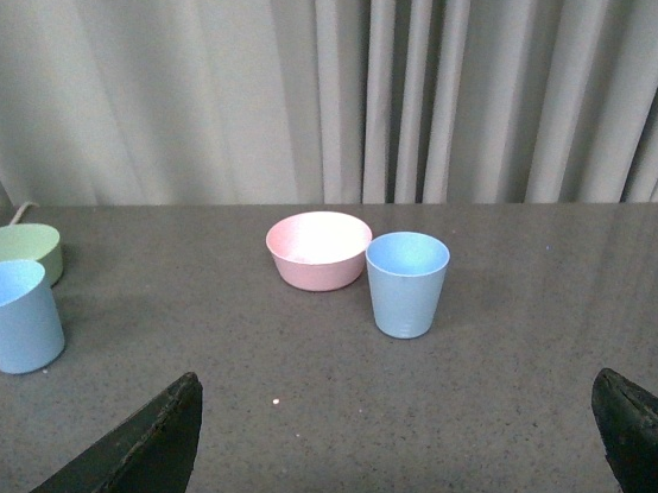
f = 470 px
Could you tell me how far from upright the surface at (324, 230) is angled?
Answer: 32 degrees
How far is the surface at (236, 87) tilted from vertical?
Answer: 5 degrees
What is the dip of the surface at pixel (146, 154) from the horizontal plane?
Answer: 86 degrees
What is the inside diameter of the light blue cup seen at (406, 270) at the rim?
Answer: 7.0 cm
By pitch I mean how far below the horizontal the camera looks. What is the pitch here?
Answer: 30 degrees
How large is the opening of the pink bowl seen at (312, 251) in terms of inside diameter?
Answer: 11.4 cm
